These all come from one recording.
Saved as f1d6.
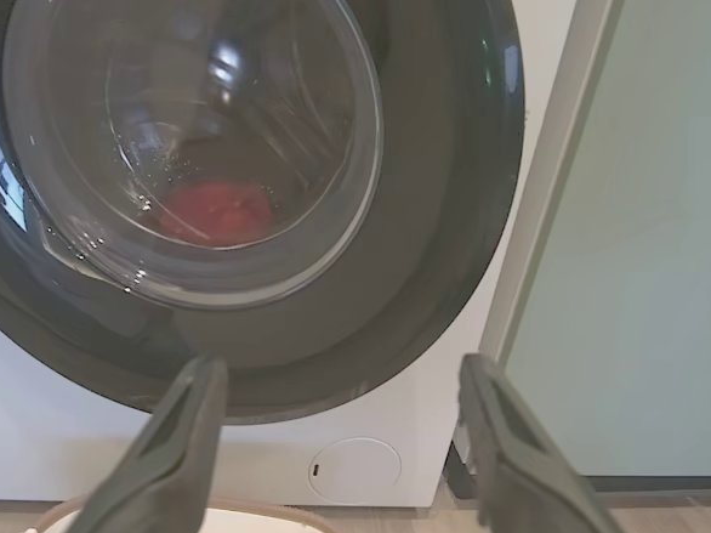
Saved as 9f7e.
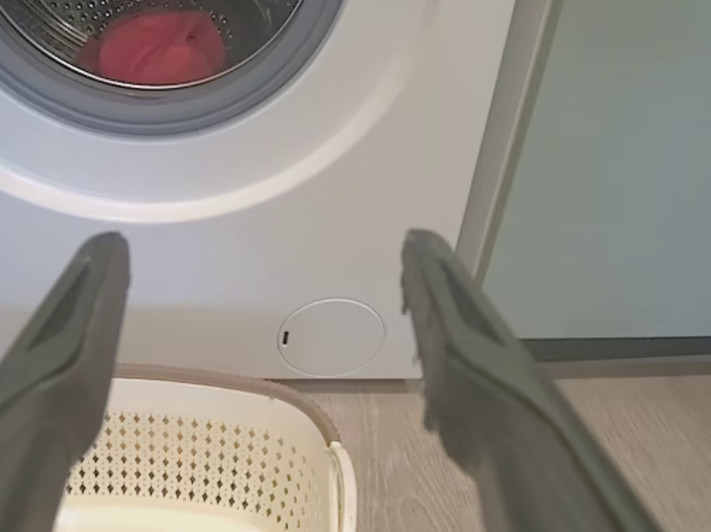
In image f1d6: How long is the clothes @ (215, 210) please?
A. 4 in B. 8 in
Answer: A. 4 in
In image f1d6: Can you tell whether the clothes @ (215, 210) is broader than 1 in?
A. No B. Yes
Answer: B. Yes
